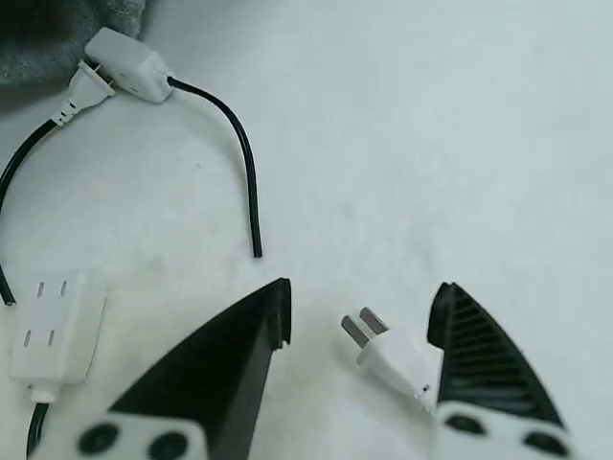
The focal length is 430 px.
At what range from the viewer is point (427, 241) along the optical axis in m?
0.196

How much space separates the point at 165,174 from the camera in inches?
9.30

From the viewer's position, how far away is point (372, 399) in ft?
0.570

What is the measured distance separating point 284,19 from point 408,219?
0.498 feet

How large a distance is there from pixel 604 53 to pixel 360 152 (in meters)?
0.130

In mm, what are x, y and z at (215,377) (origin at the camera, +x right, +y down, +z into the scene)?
(-18, 31, 89)

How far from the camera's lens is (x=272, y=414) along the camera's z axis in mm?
179

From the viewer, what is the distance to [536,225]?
0.189 m

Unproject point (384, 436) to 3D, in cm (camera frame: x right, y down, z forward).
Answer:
(3.2, 8.2, 16.8)

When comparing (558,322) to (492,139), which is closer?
(558,322)

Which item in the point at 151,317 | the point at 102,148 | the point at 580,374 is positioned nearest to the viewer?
the point at 580,374

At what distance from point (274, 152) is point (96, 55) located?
117mm

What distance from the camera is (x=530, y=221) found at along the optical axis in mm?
191

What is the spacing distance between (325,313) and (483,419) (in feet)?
0.383

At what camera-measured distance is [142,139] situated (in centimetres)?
25.0

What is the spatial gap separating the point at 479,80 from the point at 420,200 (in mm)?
74

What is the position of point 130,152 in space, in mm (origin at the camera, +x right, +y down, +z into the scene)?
(-97, -40, 247)

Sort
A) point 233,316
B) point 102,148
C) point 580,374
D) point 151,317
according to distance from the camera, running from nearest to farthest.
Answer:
1. point 233,316
2. point 580,374
3. point 151,317
4. point 102,148

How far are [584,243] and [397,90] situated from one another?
11.4 centimetres

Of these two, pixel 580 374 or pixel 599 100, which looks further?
pixel 599 100

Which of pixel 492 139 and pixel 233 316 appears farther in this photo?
pixel 492 139

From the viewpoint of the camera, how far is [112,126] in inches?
10.19

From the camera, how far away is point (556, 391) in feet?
0.537
